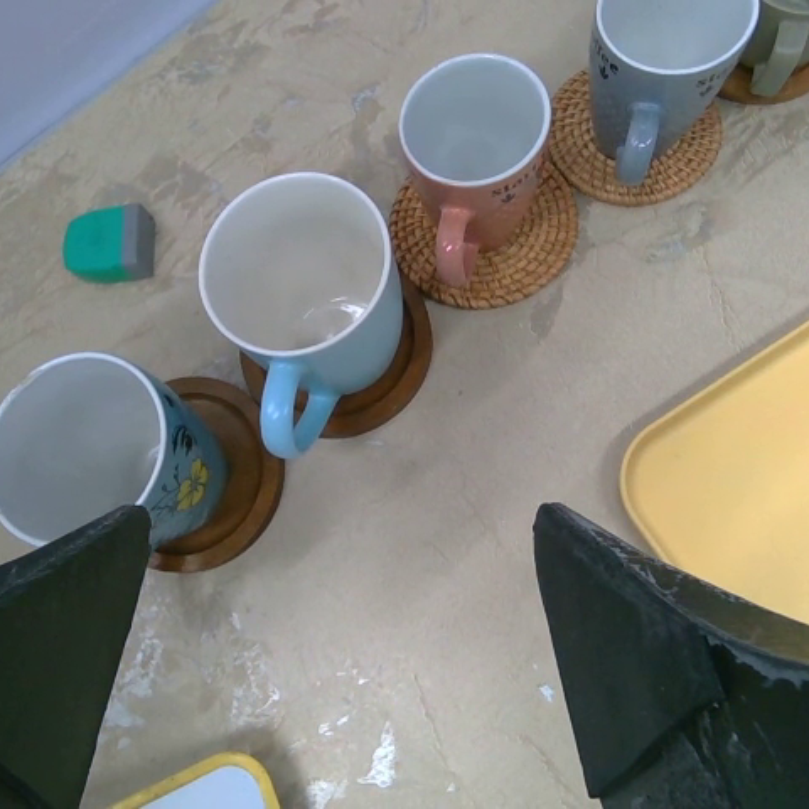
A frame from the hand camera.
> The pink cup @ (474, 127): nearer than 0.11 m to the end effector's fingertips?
No.
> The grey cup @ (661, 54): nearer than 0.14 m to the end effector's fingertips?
No.
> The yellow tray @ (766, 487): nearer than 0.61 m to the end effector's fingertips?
Yes.
